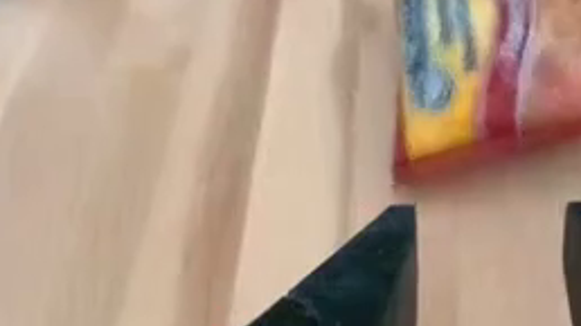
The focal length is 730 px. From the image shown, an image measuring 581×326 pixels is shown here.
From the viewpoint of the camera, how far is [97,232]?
35.1 cm

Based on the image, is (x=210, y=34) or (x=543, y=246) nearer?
(x=543, y=246)

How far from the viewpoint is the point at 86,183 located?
0.372 metres

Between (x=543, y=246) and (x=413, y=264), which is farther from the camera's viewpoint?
(x=543, y=246)

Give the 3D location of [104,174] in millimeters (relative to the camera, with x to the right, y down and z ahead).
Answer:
(-87, 5, 372)

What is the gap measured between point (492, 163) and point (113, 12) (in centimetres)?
24.9

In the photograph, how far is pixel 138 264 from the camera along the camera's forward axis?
0.336 meters

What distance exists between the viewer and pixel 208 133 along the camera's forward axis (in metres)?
0.375

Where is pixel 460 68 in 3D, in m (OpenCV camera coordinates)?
(0.078, -0.043, 0.325)

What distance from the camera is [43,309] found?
332 mm

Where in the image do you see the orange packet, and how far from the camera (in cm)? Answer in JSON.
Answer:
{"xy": [514, 41], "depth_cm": 31.5}

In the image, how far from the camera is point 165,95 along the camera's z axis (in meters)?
0.399

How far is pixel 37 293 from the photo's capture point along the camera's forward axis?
1.108 ft

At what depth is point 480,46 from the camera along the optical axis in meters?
0.323

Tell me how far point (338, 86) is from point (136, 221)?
4.62 inches

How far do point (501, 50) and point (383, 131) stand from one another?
70mm

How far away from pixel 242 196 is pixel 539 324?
0.475ft
